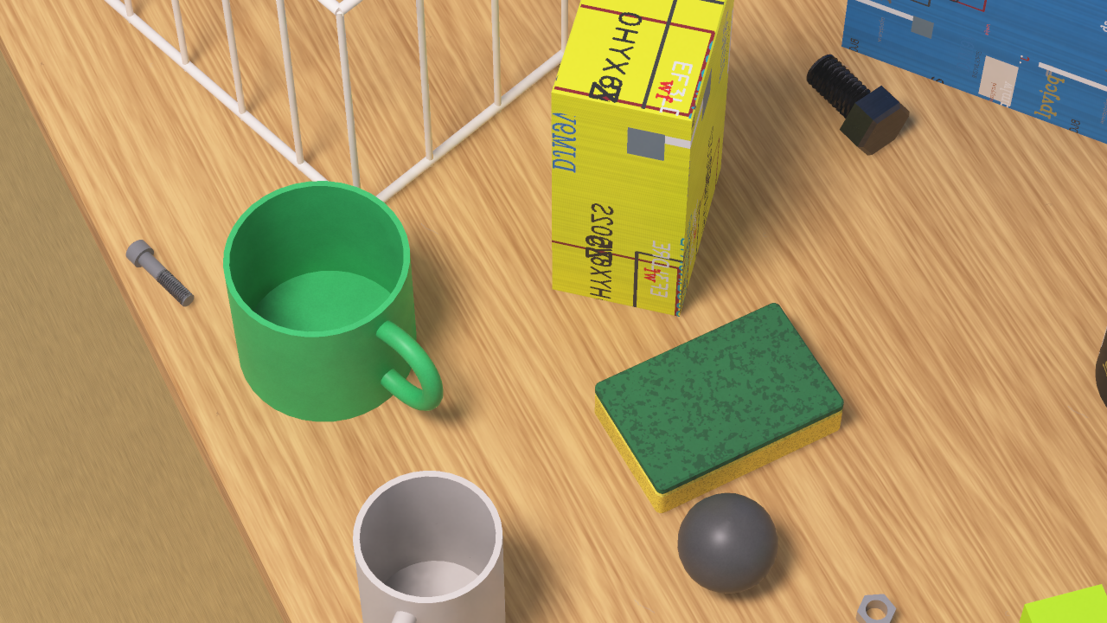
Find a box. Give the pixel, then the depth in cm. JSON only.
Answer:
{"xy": [637, 147], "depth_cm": 137.7}

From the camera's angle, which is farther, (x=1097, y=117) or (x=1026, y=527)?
(x=1097, y=117)

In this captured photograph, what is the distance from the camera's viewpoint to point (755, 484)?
1.44 m

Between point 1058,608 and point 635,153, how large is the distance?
0.28 m

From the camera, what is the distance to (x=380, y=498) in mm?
1341

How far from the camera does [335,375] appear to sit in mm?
1422

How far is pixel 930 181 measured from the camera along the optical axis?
1534mm

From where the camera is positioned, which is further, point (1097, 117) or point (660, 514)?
point (1097, 117)

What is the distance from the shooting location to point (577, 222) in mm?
1442

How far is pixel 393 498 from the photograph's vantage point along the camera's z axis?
4.431 ft

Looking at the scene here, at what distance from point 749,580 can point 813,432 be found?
0.10 metres

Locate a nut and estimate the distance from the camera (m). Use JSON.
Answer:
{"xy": [878, 604], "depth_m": 1.400}

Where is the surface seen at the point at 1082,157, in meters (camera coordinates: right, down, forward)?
(0.274, -0.080, 1.542)

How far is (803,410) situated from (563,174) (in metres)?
0.16

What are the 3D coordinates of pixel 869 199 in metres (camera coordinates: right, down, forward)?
(0.162, -0.057, 1.528)

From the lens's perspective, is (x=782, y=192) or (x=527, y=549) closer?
(x=527, y=549)

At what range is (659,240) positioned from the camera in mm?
1436

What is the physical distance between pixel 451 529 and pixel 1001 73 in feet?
1.28

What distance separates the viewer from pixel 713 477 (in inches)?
56.07
